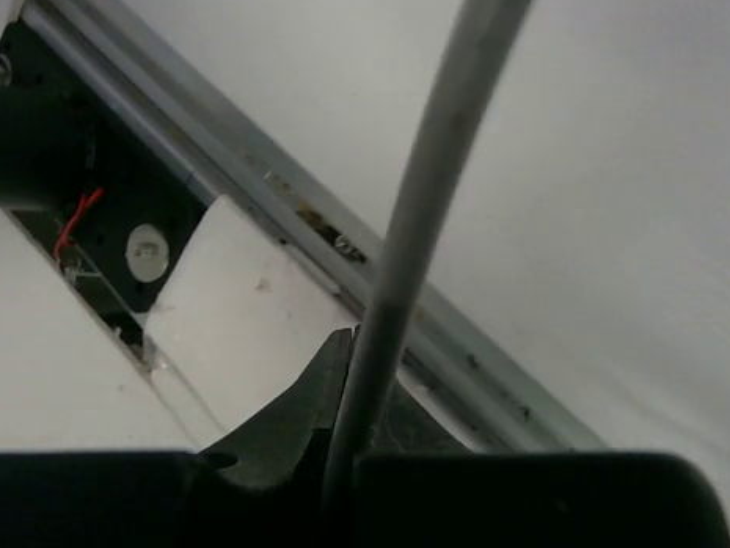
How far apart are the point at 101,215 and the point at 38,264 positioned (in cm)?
8.8

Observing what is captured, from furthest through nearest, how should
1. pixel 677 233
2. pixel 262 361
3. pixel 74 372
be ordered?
pixel 74 372
pixel 262 361
pixel 677 233

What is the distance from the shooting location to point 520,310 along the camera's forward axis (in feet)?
0.731

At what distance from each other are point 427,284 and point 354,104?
81 millimetres

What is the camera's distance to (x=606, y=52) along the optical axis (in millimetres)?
203

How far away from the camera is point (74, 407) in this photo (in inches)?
14.69

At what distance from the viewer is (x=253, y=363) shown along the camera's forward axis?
0.288 m

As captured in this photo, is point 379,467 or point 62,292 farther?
point 62,292

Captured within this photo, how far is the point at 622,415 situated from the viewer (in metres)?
0.206

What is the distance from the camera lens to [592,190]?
207mm

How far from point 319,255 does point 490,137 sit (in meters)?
0.090

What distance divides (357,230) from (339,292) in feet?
0.093

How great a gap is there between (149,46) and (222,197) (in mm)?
97

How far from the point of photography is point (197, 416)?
0.320 metres

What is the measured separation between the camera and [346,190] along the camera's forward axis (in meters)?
0.259

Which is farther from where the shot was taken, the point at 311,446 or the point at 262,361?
the point at 262,361

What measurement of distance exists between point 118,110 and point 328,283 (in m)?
0.160

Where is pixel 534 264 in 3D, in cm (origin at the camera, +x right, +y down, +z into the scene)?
(6.0, -0.3, 21.9)

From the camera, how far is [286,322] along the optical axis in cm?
27.7

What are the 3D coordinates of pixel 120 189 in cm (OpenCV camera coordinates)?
(-12.8, -4.4, 32.5)

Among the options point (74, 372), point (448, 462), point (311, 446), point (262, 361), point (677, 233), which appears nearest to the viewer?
point (448, 462)

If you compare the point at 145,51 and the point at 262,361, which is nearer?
the point at 262,361

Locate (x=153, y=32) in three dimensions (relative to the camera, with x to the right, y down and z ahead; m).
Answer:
(-0.109, -0.125, 0.319)
